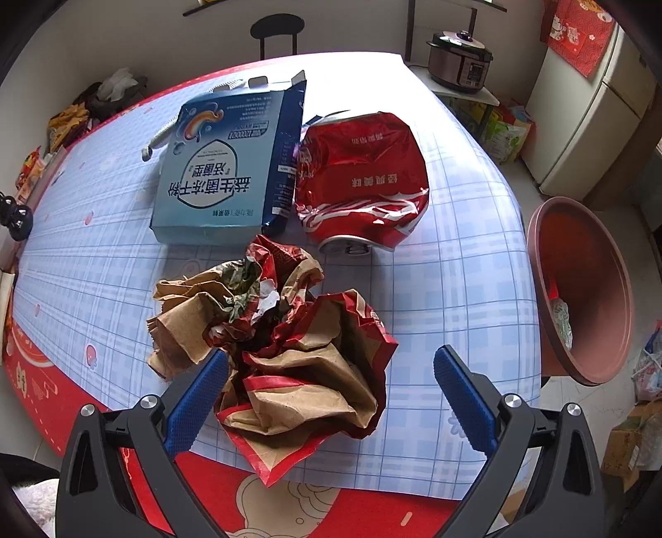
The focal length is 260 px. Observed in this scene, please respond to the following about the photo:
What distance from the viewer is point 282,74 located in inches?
13.55

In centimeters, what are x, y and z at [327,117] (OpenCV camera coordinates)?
(-0.1, -10.6, 14.9)

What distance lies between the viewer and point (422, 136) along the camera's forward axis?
0.224 m

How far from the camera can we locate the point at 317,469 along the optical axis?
0.450ft

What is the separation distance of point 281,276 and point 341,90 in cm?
31.3

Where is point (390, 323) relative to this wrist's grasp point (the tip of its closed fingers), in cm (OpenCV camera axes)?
(4.0, -0.4, 4.0)

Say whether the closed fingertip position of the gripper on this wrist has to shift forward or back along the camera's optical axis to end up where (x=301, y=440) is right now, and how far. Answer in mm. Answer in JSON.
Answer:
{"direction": "back", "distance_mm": 20}

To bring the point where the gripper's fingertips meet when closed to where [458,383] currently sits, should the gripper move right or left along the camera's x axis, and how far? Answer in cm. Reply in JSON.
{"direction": "right", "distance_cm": 5.0}

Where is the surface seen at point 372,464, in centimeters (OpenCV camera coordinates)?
(2.9, 12.6, 13.4)

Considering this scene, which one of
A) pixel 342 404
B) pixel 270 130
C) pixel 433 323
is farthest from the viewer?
pixel 270 130

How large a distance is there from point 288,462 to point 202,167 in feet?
0.721

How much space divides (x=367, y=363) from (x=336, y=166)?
5.23 inches

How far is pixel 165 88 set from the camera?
90.2cm

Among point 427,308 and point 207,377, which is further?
point 427,308

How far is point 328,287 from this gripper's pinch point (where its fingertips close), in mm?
64

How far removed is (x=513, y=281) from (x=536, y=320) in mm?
33

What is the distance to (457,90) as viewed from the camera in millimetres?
788

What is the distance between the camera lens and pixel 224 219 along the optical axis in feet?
0.594

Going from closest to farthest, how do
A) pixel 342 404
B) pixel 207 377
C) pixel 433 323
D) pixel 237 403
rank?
pixel 207 377, pixel 342 404, pixel 237 403, pixel 433 323

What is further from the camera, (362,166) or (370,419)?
(362,166)

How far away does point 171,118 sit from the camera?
0.336 meters

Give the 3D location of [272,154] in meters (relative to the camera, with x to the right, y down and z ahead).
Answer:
(-0.045, -0.095, 0.181)

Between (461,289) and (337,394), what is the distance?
0.105 meters

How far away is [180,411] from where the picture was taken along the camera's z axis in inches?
2.56

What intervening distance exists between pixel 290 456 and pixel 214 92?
31.0 cm

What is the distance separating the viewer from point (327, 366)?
11.8 cm
